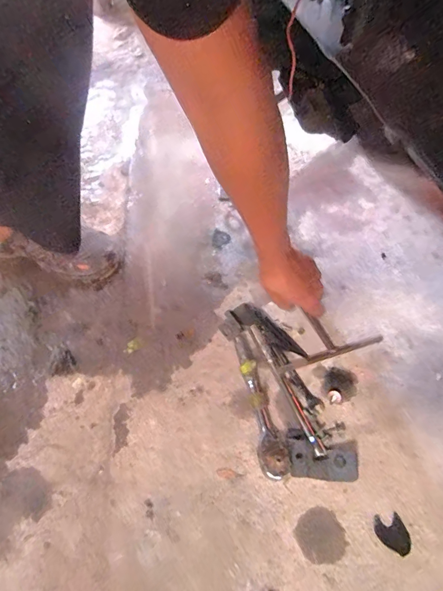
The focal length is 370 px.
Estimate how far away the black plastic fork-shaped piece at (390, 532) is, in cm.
41.1
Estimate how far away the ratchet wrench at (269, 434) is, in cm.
48.7
